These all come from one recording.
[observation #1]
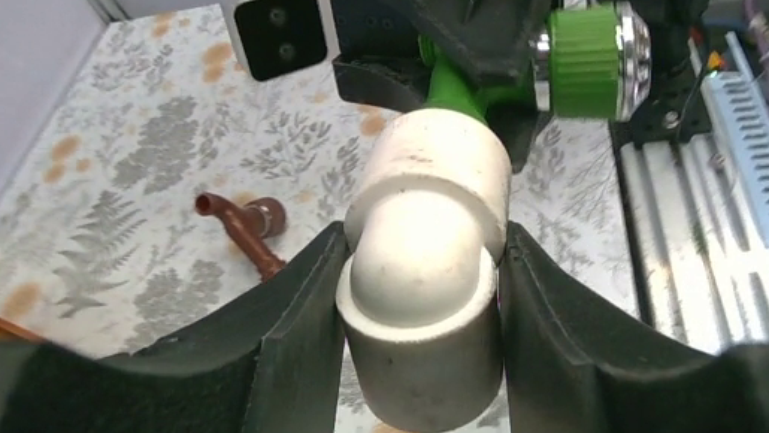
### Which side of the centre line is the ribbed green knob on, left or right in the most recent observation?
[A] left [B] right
[B] right

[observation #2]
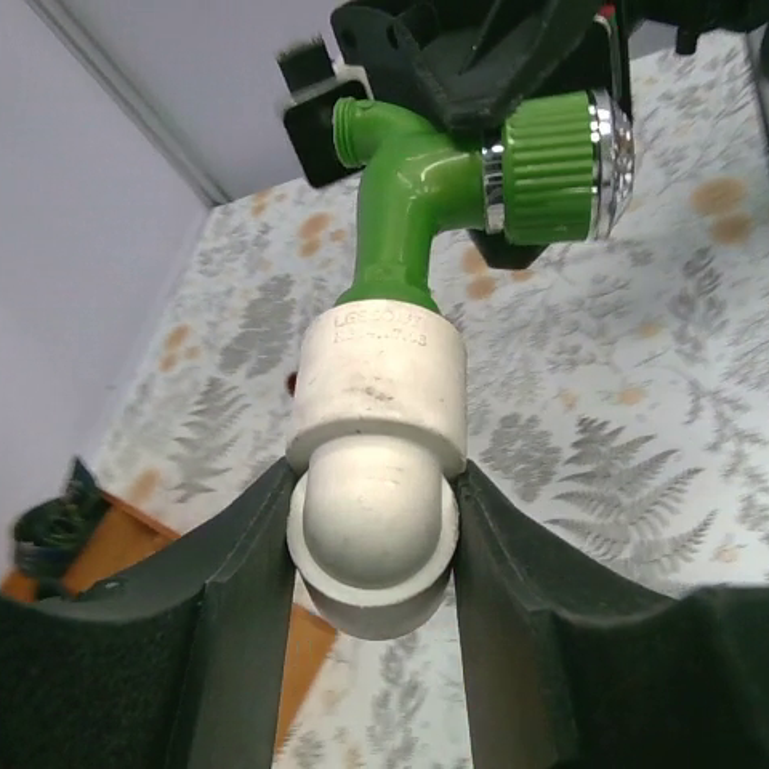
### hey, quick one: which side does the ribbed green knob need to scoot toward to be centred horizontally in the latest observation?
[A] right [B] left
[B] left

